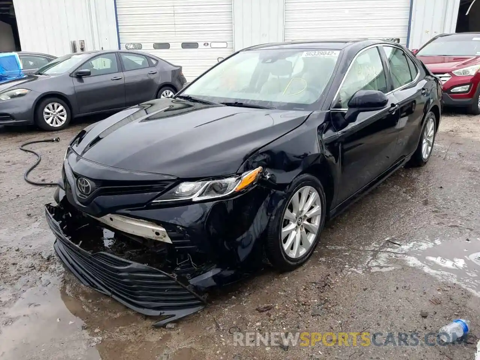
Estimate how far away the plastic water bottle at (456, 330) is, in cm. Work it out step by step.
Edge pixels: (440, 339), (468, 322)
Physical size ≈ 18.1 cm
Size in pixels = sqrt((468 - 440)^2 + (339 - 322)^2) = 33 px
Focal length ≈ 410 px
Distance = focal length * physical size / size in pixels = 410 * 18.1 / 33 = 224.9 cm
